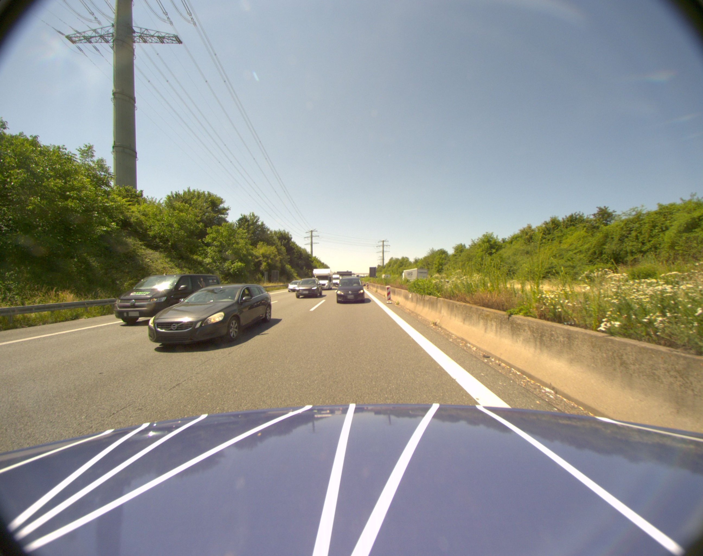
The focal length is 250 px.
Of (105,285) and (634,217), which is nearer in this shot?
(105,285)

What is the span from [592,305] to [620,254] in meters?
32.1

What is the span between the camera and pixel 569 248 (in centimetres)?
3006

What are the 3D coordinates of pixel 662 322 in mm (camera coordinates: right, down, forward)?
(3324, 446, 2650)

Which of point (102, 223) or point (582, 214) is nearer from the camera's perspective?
point (102, 223)

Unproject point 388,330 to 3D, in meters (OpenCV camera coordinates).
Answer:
(1.13, 1.56, 7.78)

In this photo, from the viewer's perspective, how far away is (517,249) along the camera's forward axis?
4084cm

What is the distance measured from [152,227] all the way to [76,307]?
18.3m

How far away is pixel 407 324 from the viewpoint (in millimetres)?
8517

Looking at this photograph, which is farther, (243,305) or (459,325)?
(243,305)

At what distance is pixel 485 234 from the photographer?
55.3 meters

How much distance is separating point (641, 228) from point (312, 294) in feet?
105

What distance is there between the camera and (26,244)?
13.1 meters

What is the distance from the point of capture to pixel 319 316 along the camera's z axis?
10832 mm

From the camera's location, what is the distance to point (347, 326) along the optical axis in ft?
28.3

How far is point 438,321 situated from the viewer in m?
7.59

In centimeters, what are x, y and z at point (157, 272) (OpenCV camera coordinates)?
(-1735, -75, 2190)

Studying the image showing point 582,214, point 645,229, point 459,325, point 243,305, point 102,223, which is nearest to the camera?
point 459,325

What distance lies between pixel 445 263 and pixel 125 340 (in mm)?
75978

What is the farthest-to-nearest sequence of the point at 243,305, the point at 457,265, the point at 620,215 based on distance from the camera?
the point at 457,265 > the point at 620,215 > the point at 243,305

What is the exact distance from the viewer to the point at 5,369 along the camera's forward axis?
199 inches

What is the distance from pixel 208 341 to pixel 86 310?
456 inches

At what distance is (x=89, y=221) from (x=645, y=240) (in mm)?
44824
